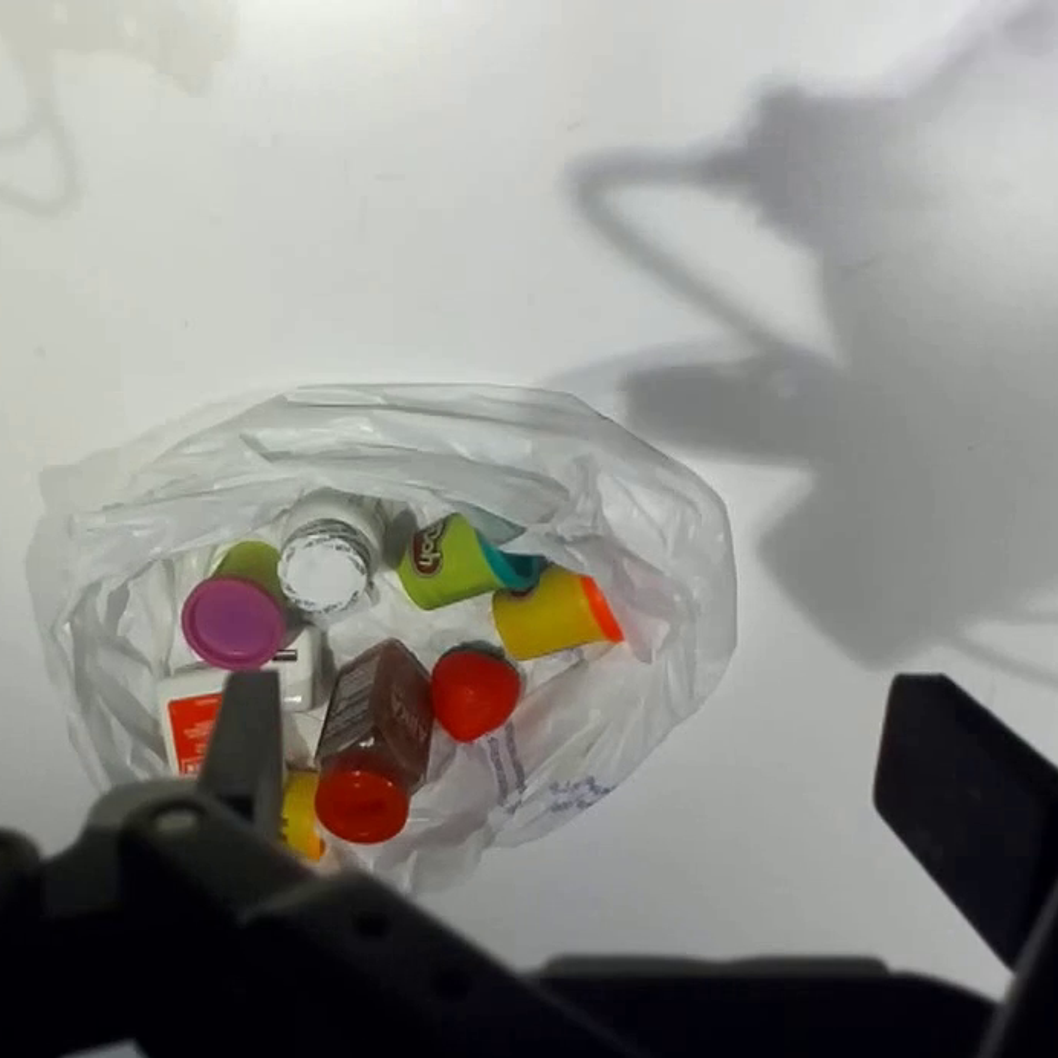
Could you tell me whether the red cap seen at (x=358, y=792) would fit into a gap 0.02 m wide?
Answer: Nope
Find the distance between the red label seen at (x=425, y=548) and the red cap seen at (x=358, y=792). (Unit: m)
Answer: 0.127 m
